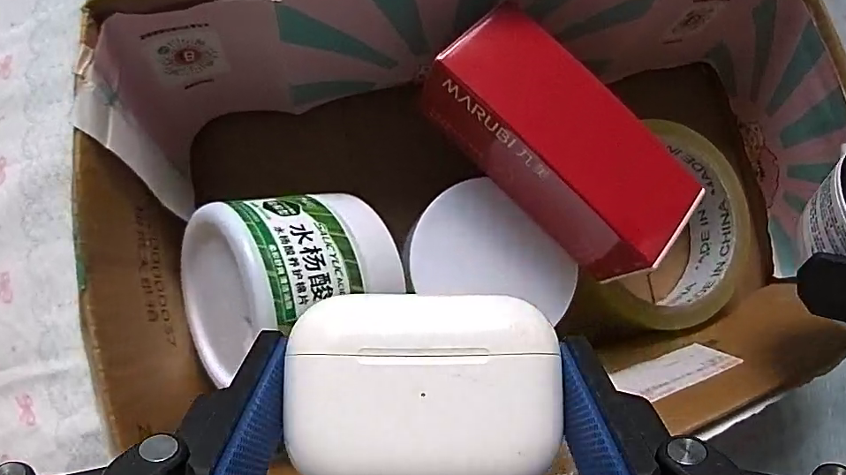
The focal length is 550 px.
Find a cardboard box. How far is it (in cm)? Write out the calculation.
Location: (524, 111)
Endpoints: (454, 41), (669, 250)
Apparent size = √((669 - 454)² + (250 - 41)²) = 300 px
Actual size ≈ 10.4 cm
Depth = focal length · actual size / apparent size = 550 · 10.4 / 300 = 19.1 cm
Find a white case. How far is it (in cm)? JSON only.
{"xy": [407, 398], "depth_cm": 10.2}
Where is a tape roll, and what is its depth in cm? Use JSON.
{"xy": [701, 286], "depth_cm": 23.2}
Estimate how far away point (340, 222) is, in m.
0.180
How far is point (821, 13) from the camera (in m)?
0.200
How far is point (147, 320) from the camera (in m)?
0.159
